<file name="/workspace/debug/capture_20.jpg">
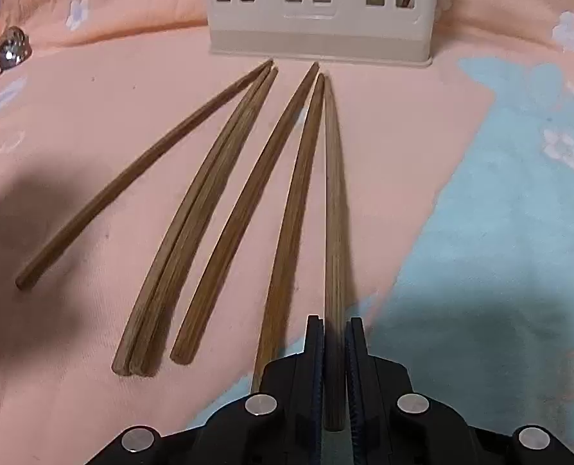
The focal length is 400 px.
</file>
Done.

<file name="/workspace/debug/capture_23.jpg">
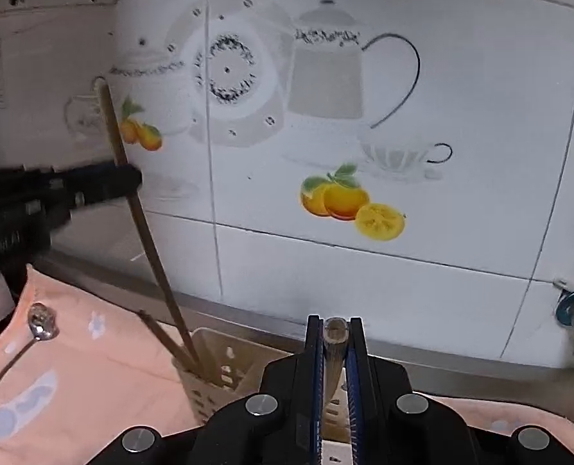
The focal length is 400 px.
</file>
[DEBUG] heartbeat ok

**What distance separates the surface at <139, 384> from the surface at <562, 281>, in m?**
Around 0.521 m.

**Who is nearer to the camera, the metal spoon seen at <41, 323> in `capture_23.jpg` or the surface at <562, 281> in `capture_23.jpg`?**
The surface at <562, 281> in `capture_23.jpg`, by the look of it.

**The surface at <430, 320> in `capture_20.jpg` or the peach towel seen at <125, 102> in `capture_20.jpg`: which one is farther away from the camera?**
The peach towel seen at <125, 102> in `capture_20.jpg` is more distant.

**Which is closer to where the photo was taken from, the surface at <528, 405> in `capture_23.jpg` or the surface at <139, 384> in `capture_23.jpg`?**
The surface at <528, 405> in `capture_23.jpg` is nearer.

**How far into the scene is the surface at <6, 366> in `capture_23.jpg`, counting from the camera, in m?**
About 0.485 m.

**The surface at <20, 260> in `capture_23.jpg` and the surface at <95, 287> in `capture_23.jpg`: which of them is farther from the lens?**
The surface at <95, 287> in `capture_23.jpg` is the farther one.

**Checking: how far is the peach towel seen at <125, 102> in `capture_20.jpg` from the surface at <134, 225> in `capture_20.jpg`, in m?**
0.139 m or so.

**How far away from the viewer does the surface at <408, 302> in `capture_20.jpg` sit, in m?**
0.143 m, roughly.

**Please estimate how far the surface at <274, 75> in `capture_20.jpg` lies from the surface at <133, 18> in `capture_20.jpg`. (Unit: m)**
About 0.230 m, straight-line.

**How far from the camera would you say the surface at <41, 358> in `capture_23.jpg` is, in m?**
The camera is 0.513 m from the surface at <41, 358> in `capture_23.jpg`.

